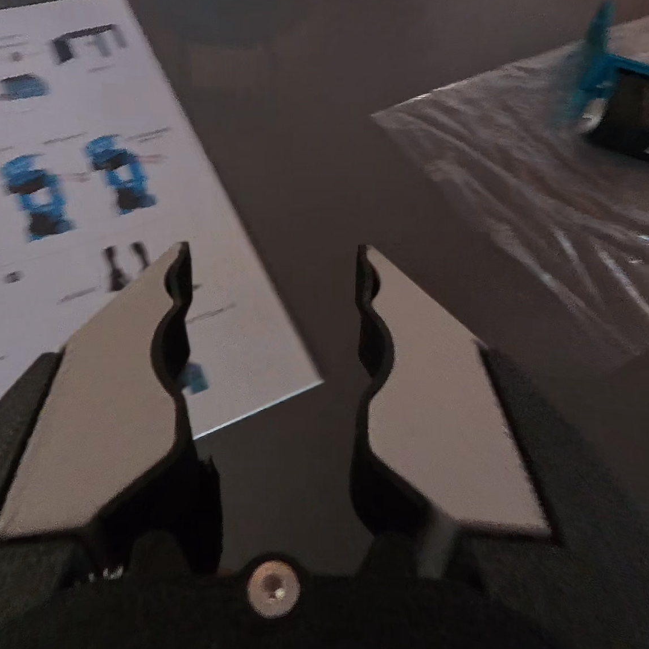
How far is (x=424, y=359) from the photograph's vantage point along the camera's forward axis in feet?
0.305

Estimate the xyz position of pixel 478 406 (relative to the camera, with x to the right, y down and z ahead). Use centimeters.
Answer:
(2.6, 1.4, 8.4)

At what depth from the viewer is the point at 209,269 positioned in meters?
0.200

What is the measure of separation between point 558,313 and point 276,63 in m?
0.208

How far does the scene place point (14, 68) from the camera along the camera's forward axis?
0.228 metres

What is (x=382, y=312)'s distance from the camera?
0.105 metres

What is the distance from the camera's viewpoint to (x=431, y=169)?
0.808 ft

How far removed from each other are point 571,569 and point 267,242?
174mm

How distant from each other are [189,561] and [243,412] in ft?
0.171

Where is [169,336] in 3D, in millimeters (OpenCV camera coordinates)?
(-33, 2, 95)

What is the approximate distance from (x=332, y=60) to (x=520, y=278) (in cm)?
17.1

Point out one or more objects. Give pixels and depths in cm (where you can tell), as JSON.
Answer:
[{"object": "clear plastic bag", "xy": [592, 218]}, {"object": "black servo", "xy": [621, 100], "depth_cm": 26.1}]

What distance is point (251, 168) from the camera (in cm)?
22.8

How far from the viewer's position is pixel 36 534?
59mm

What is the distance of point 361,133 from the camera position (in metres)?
0.250
